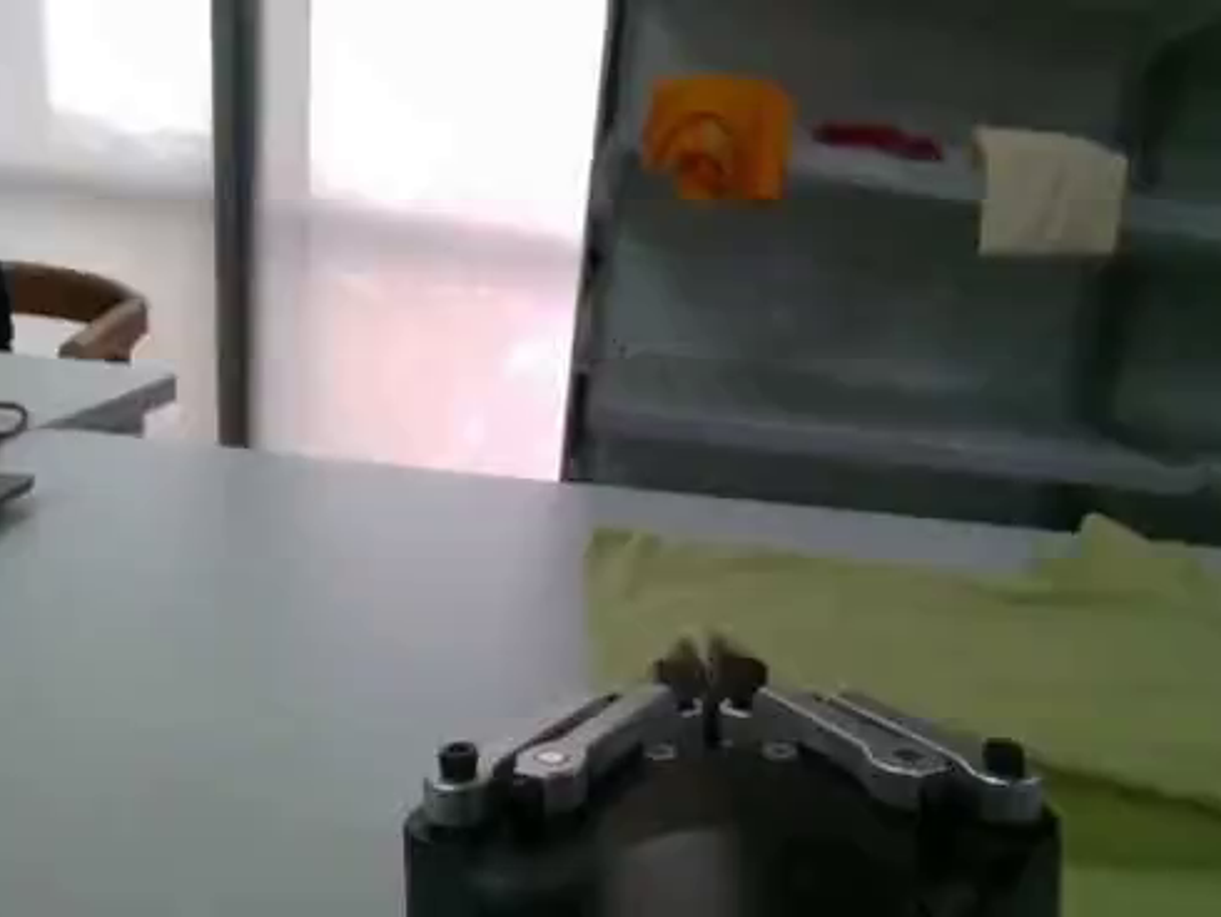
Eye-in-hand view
### Can I get the width of the fabric at (716, 133)? No need to be exact.
Approx. 7 inches

### From this vantage point, how far off is the fabric at (716, 133)? No need to be exact.
Approx. 40 inches

